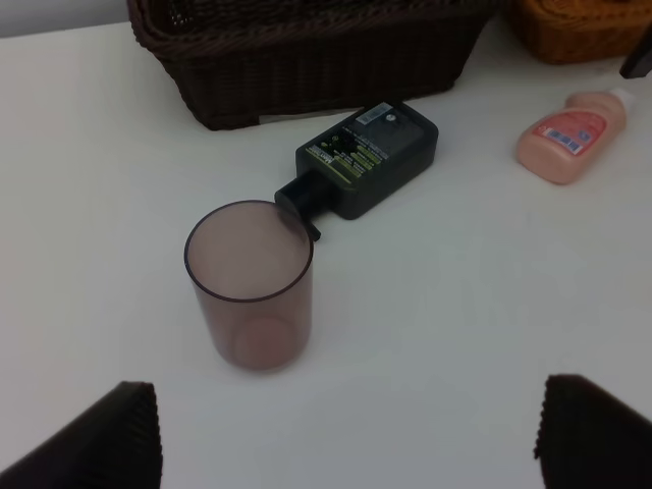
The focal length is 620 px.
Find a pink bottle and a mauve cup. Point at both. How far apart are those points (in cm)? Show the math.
Pink bottle: at (557, 148), depth: about 47.6 cm
Mauve cup: at (248, 257), depth: about 37.8 cm
Gap in the image plane: about 23.9 cm
Depth gap = 47.6 - 37.8 = 9.8 cm
Straight-line distance = sqrt(gap in the image plane^2 + depth gap^2) = sqrt(23.9^2 + 9.8^2) = 25.8 cm
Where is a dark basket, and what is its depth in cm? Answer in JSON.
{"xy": [246, 60], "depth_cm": 46.7}
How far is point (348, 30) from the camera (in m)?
0.461
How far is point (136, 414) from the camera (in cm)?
10.9
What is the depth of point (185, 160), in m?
0.512
